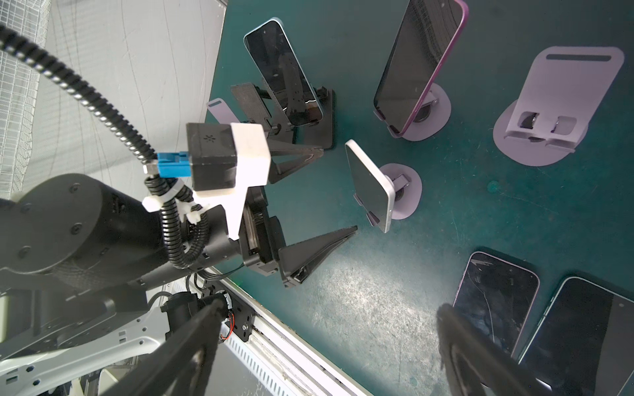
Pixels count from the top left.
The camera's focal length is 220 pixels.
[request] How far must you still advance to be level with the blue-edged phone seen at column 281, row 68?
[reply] 31.2 cm
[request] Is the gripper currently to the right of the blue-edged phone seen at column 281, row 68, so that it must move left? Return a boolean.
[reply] true
